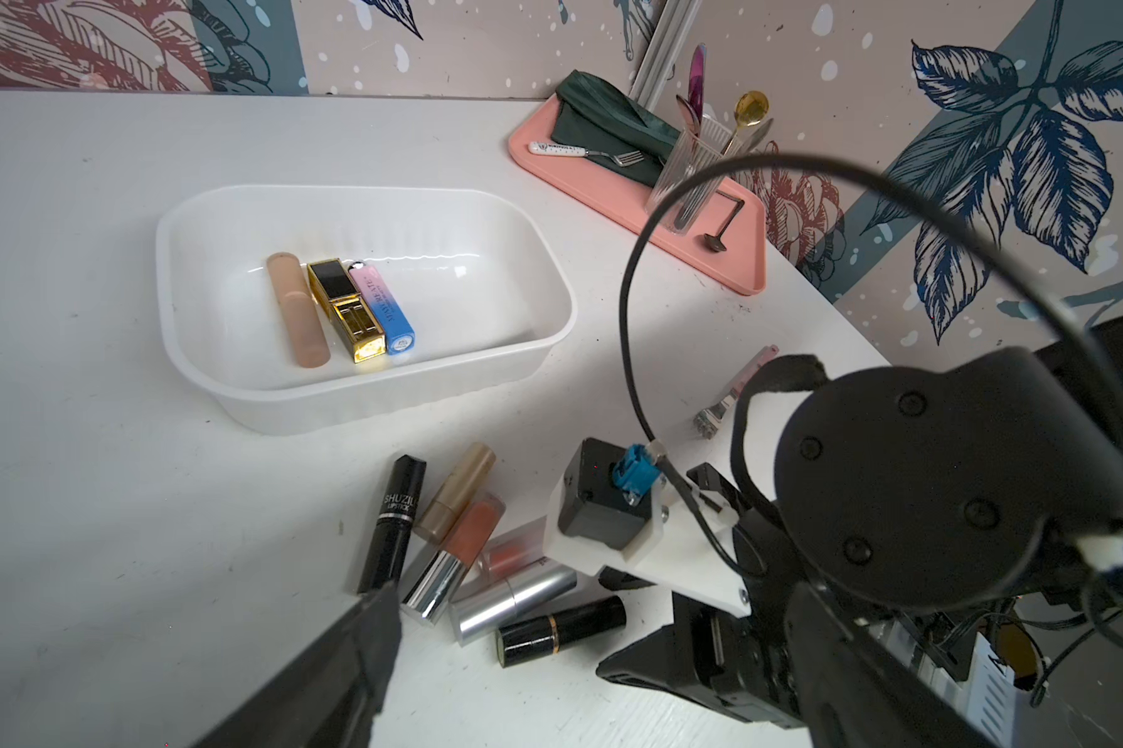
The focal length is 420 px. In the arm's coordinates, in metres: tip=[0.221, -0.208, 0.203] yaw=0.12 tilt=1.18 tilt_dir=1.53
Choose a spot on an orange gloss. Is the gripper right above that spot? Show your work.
Orange gloss: pixel (458, 548)
Spot straight below the gripper: (467, 684)
Gap right in the picture ≈ -0.019 m
Gap up in the picture ≈ 0.061 m
Picture right, in the arm's axes = (cos(yaw), sin(yaw)) = (cos(0.12), sin(0.12)) = (0.993, 0.120)
Picture up, in the arm's axes = (-sin(yaw), cos(yaw)) = (-0.120, 0.993)
Move = gap right * picture right + gap up * picture up = -0.019 * (0.993, 0.120) + 0.061 * (-0.120, 0.993) = (-0.026, 0.058) m
Target = tip + move = (0.221, -0.208) + (-0.026, 0.058) = (0.195, -0.150) m
Distance to move = sqrt((-0.026)^2 + 0.058^2) = 0.064 m
Lined up (within 0.02 m)? 0.064 >= 0.02, so no
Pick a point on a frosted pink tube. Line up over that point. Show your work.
Frosted pink tube: pixel (509, 556)
Spot straight below the gripper: (467, 684)
Gap right in the picture ≈ 0.012 m
Gap up in the picture ≈ 0.061 m
Picture right, in the arm's axes = (cos(yaw), sin(yaw)) = (cos(0.12), sin(0.12)) = (0.993, 0.120)
Picture up, in the arm's axes = (-sin(yaw), cos(yaw)) = (-0.120, 0.993)
Move = gap right * picture right + gap up * picture up = 0.012 * (0.993, 0.120) + 0.061 * (-0.120, 0.993) = (0.005, 0.062) m
Target = tip + move = (0.221, -0.208) + (0.005, 0.062) = (0.226, -0.146) m
Distance to move = sqrt(0.005^2 + 0.062^2) = 0.062 m
Lined up before moving (within 0.02 m)? 0.062 >= 0.02, so no
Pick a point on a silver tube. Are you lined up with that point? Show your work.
Silver tube: pixel (516, 602)
Spot straight below the gripper: (467, 684)
Gap right in the picture ≈ 0.018 m
Gap up in the picture ≈ 0.036 m
Picture right, in the arm's axes = (cos(yaw), sin(yaw)) = (cos(0.12), sin(0.12)) = (0.993, 0.120)
Picture up, in the arm's axes = (-sin(yaw), cos(yaw)) = (-0.120, 0.993)
Move = gap right * picture right + gap up * picture up = 0.018 * (0.993, 0.120) + 0.036 * (-0.120, 0.993) = (0.014, 0.038) m
Target = tip + move = (0.221, -0.208) + (0.014, 0.038) = (0.235, -0.170) m
Distance to move = sqrt(0.014^2 + 0.038^2) = 0.040 m
Lined up (within 0.02 m)? 0.040 >= 0.02, so no
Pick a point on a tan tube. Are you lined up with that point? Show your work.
Tan tube: pixel (455, 491)
Spot straight below the gripper: (467, 684)
Gap right in the picture ≈ -0.028 m
Gap up in the picture ≈ 0.094 m
Picture right, in the arm's axes = (cos(yaw), sin(yaw)) = (cos(0.12), sin(0.12)) = (0.993, 0.120)
Picture up, in the arm's axes = (-sin(yaw), cos(yaw)) = (-0.120, 0.993)
Move = gap right * picture right + gap up * picture up = -0.028 * (0.993, 0.120) + 0.094 * (-0.120, 0.993) = (-0.039, 0.090) m
Target = tip + move = (0.221, -0.208) + (-0.039, 0.090) = (0.182, -0.118) m
Distance to move = sqrt((-0.039)^2 + 0.090^2) = 0.098 m
Lined up (within 0.02 m)? 0.098 >= 0.02, so no
